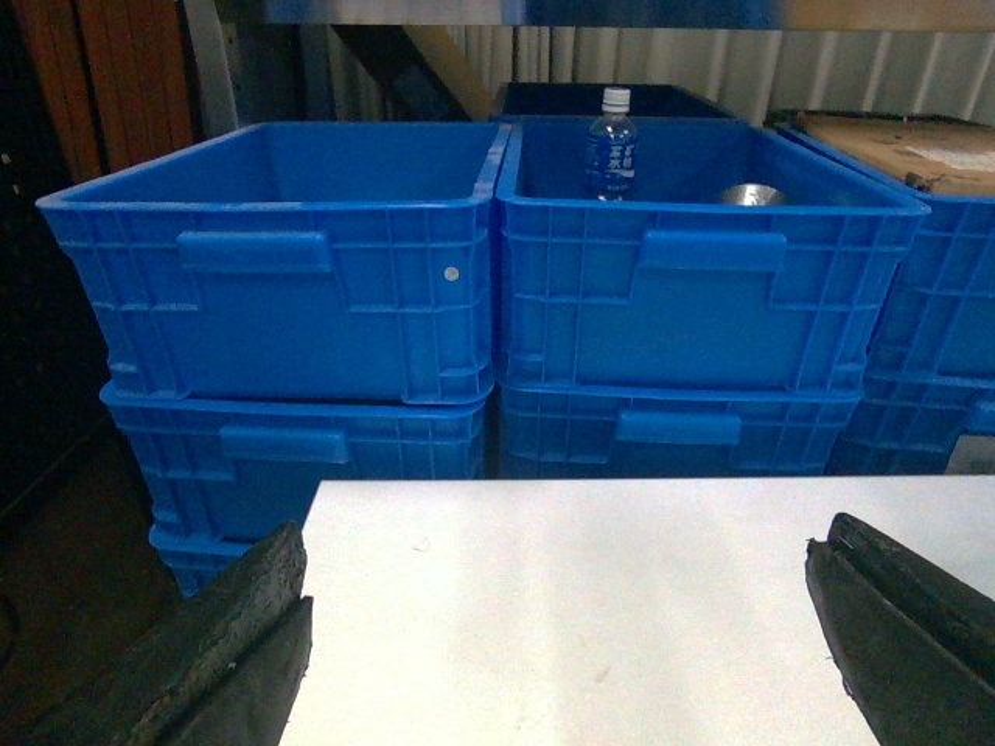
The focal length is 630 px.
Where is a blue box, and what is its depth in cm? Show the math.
Pixel: (299, 260)
Opposite edges: (69, 255), (489, 264)
Size in the image = sqrt((489 - 69)^2 + (264 - 255)^2) = 420 px
Real size ≈ 30.0 cm
Distance from the camera = focal length * real size / size in the image = 630 * 30.0 / 420 = 45.0 cm
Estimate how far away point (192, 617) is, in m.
0.079
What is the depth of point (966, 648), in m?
0.073
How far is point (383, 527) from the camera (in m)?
0.458
